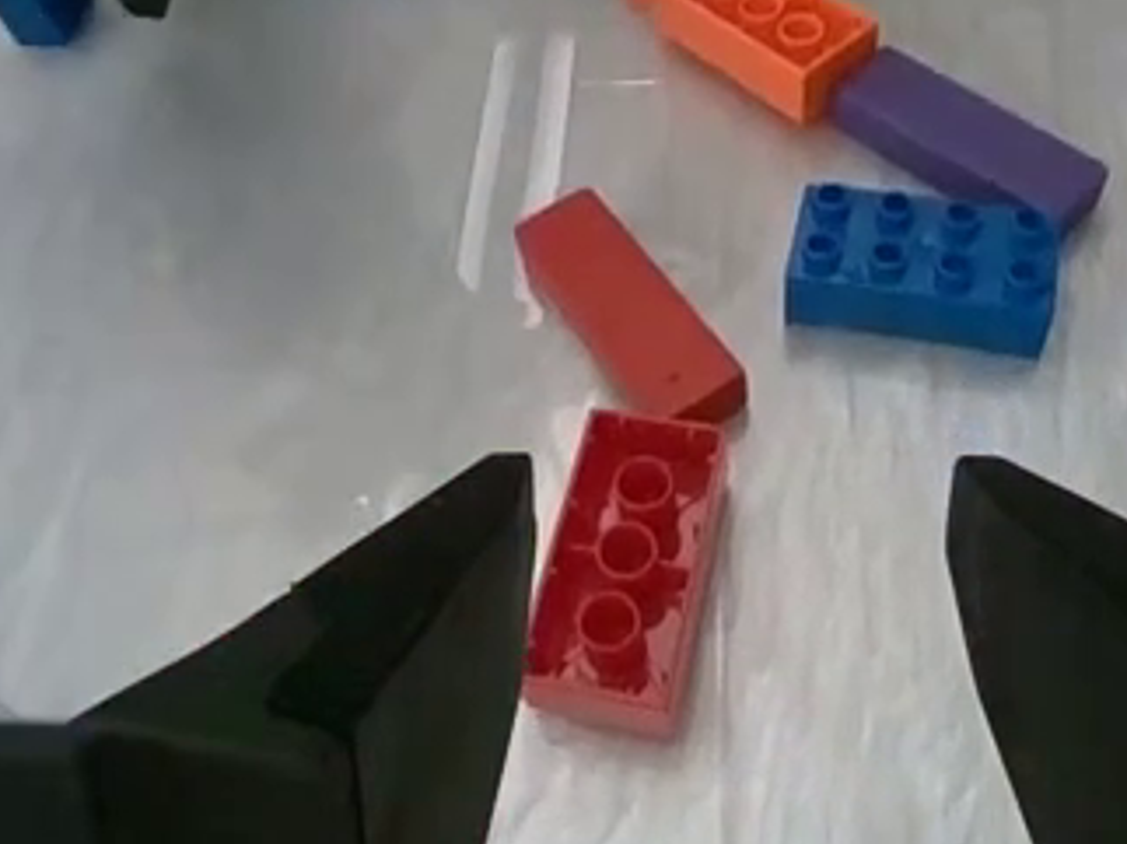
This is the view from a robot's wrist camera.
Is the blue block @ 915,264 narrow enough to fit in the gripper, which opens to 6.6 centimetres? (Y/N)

Y

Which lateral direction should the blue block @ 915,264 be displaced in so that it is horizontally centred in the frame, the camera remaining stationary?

Left

